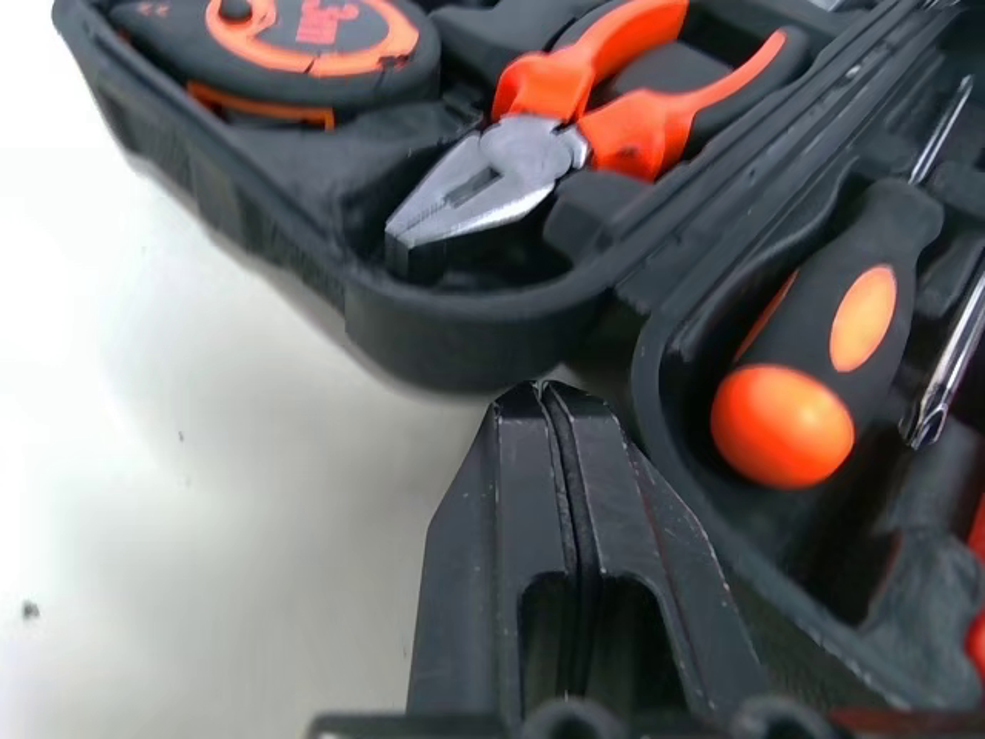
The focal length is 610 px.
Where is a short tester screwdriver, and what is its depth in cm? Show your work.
Pixel: (296, 60)
Endpoints: (157, 63), (437, 63)
Size in the image = 437 - 157 = 280 px
True size ≈ 5.4 cm
Distance = focal length · true size / size in the image = 610 · 5.4 / 280 = 11.8 cm
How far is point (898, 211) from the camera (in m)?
0.121
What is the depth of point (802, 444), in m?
0.093
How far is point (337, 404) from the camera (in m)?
0.116
